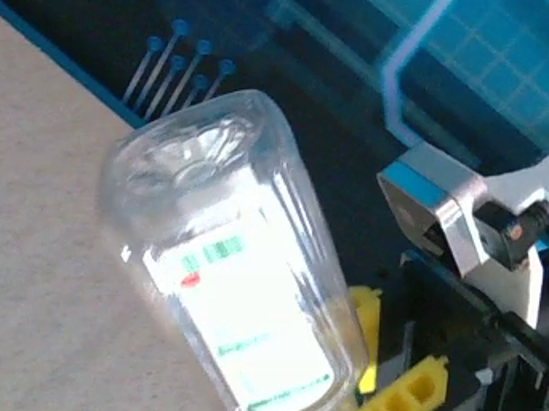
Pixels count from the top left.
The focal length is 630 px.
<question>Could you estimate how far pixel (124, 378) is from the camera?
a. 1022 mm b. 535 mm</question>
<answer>b.</answer>
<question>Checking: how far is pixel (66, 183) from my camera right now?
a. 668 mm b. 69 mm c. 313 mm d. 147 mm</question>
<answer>a.</answer>
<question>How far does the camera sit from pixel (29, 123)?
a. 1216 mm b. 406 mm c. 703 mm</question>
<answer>c.</answer>
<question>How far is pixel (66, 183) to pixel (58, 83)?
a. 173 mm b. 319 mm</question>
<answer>a.</answer>
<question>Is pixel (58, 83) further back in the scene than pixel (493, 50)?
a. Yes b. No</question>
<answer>a.</answer>
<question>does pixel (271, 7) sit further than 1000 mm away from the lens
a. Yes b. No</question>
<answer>b.</answer>
